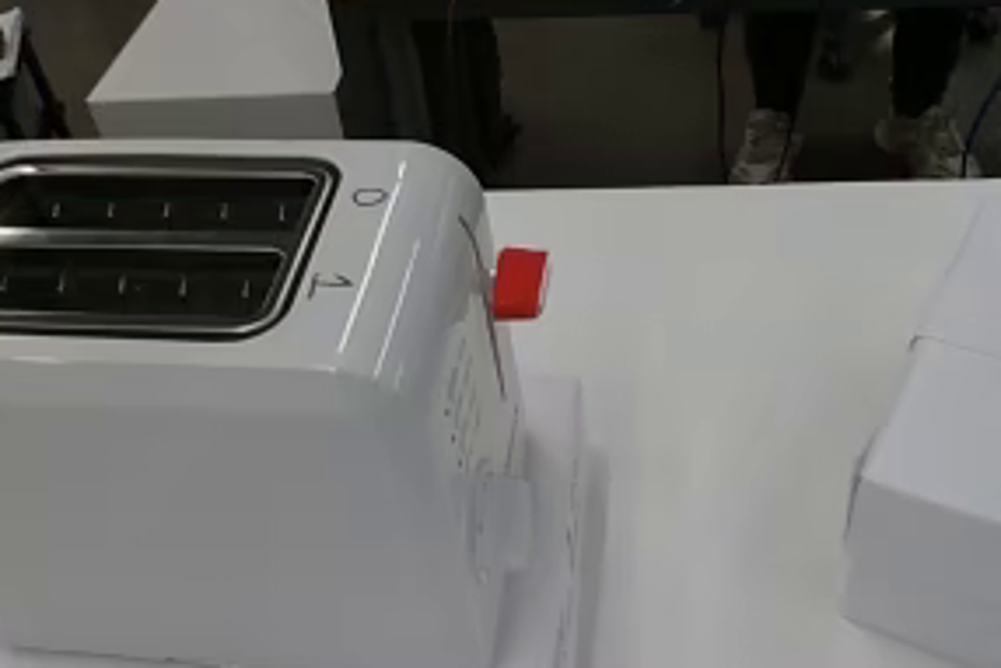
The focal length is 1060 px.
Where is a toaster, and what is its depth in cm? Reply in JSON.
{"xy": [201, 403], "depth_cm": 35.2}
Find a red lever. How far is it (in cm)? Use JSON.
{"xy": [519, 267], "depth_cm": 42.4}
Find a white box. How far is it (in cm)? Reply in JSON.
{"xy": [232, 57], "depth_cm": 165.5}
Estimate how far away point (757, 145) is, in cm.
171.6
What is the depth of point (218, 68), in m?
1.638
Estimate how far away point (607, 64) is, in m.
2.132
